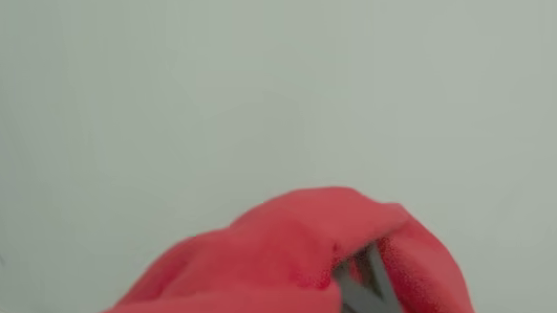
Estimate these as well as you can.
In this photo, of point (205, 213) and point (528, 225), the more distant one is point (205, 213).
A string stretched from point (205, 213) to point (119, 16) would measure 28.6 cm.
The distance from the camera to point (62, 270) comes out to 86.0 cm.
From the viewpoint of this photo, point (125, 195) is 76.5 cm away.
From the camera's viewpoint, the farther of point (55, 149) and point (225, 107) is point (55, 149).
